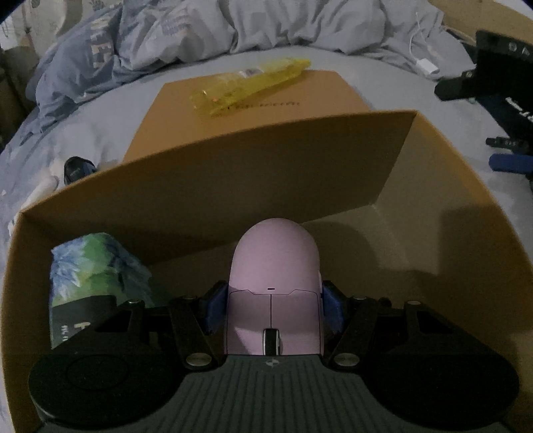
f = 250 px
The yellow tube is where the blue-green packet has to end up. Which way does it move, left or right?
Right.

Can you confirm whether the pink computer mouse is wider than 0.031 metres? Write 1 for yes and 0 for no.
1

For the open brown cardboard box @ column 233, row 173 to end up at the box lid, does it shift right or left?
Right.

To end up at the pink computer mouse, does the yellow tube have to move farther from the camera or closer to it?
Closer.

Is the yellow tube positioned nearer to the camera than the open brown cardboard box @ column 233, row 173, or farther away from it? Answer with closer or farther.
Farther.

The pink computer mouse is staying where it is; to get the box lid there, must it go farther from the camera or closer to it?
Closer.

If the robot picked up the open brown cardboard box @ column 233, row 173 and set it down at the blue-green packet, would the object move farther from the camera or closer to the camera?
Closer.

